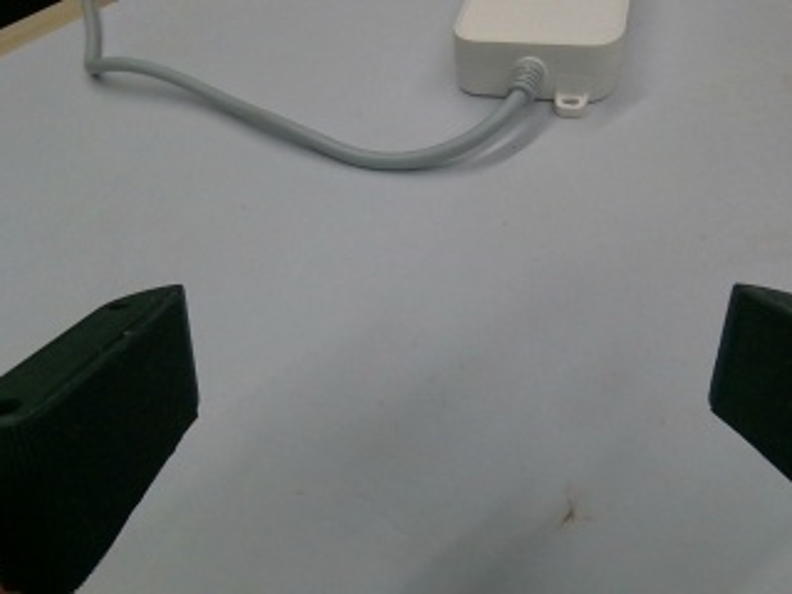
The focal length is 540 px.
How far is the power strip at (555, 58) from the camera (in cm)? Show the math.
True size ≈ 6.7 cm
Opposite edges: (456, 58), (619, 58)
Size in the image = 619 − 456 = 163 px
Depth = focal length × true size / size in the image = 540 × 6.7 / 163 = 22.2 cm
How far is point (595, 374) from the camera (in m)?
0.166
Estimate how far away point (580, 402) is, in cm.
16.3
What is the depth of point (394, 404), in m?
0.172
